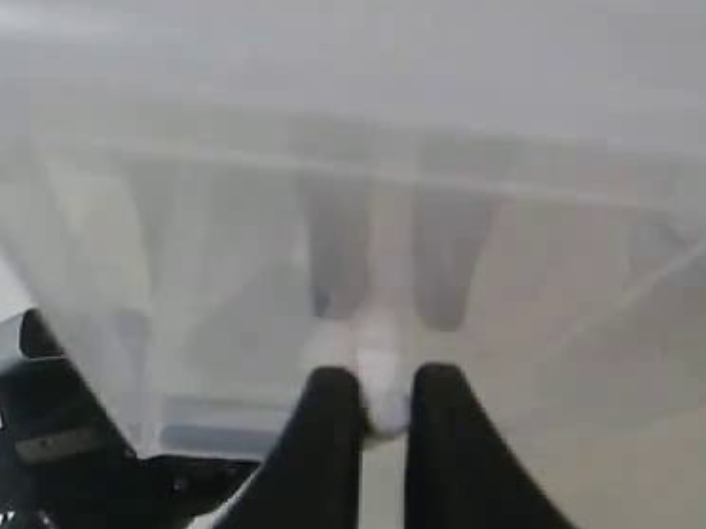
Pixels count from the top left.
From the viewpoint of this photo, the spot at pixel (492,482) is 9.0 cm away.
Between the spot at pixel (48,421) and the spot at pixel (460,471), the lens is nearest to the spot at pixel (460,471).
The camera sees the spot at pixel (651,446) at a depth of 44.2 cm.
